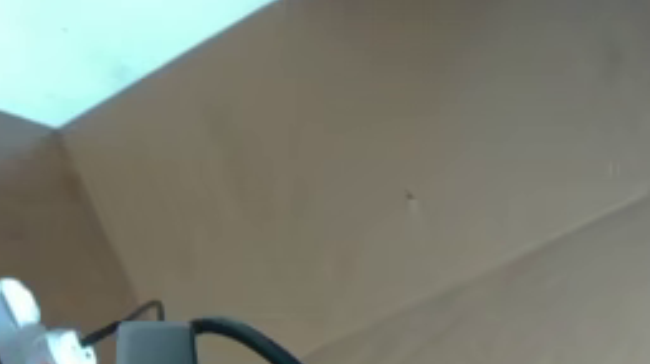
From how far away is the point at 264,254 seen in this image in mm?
1030

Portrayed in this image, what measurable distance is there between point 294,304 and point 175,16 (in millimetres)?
371

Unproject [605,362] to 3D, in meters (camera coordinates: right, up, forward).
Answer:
(0.314, -0.209, 0.990)

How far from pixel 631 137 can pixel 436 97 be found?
21.6cm

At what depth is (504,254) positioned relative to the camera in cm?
100.9

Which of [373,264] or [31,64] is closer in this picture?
[31,64]

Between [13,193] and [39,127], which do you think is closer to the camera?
[13,193]

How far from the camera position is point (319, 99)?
1.041 m

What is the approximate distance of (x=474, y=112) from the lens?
1.025 meters

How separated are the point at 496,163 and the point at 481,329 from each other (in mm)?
195

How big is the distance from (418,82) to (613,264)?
0.303 m

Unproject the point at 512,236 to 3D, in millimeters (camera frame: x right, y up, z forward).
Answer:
(211, -67, 1009)

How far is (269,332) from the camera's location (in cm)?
102.0

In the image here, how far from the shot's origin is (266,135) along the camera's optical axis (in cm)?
104.3

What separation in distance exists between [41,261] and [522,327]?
0.557m

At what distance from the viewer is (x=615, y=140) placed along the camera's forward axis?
1009 millimetres

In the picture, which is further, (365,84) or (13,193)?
(365,84)

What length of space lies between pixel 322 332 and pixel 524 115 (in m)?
0.343

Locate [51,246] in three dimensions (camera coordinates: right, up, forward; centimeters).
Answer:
(-29.2, -6.7, 84.7)

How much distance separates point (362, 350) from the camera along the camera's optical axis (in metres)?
1.009

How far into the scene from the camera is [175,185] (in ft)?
3.435
